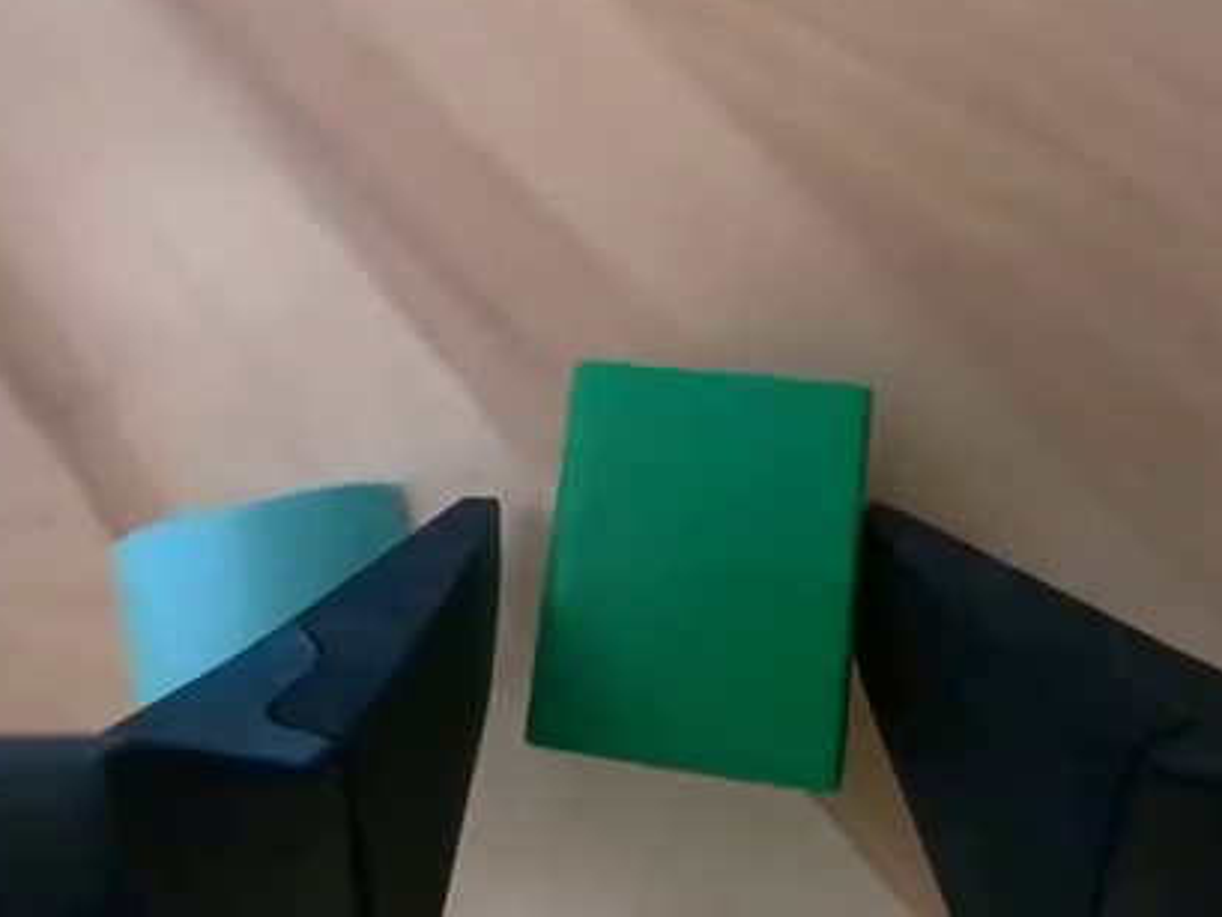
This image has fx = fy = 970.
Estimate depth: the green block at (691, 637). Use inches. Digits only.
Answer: 3.5
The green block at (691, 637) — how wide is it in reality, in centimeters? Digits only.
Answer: 2.8
